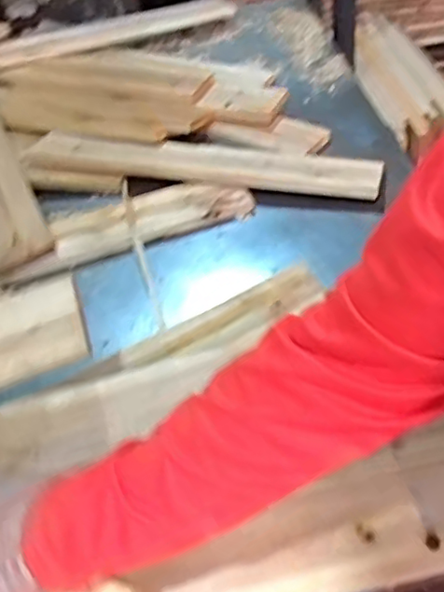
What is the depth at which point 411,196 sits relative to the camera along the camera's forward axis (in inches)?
10.75

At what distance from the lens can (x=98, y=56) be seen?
1124 mm

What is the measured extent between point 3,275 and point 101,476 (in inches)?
16.77

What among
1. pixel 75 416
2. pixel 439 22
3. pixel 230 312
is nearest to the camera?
pixel 75 416

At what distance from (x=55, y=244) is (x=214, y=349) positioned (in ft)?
0.916

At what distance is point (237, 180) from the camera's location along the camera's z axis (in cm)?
81.1

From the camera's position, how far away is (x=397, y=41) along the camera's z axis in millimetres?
1548

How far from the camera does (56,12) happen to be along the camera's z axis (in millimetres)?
1256

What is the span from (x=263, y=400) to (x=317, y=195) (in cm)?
47.7

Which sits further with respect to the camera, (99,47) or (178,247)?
(99,47)

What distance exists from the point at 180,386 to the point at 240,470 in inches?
8.98

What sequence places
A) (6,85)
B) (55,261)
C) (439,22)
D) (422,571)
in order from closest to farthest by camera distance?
(422,571), (55,261), (6,85), (439,22)

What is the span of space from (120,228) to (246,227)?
0.159m

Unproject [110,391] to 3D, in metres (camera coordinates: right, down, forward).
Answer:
(-0.101, 0.087, 0.577)

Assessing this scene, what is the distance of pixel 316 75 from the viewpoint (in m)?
1.030

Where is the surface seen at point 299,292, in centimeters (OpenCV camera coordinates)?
(8.5, -0.4, 65.4)

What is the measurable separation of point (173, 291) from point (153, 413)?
0.631 ft

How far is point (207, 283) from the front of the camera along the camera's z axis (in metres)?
0.722

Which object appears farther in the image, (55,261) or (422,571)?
(55,261)

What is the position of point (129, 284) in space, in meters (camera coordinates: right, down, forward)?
(-0.107, -0.014, 0.727)

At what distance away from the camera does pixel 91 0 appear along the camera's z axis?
1265 millimetres

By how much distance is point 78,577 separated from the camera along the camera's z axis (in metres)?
0.394

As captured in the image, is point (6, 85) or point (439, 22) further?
point (439, 22)
